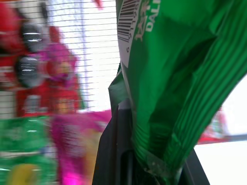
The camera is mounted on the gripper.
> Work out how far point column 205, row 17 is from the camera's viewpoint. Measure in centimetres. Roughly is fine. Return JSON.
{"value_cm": 4}
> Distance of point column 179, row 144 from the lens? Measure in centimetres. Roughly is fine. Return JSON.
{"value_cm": 6}
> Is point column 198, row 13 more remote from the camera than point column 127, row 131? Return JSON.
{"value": false}
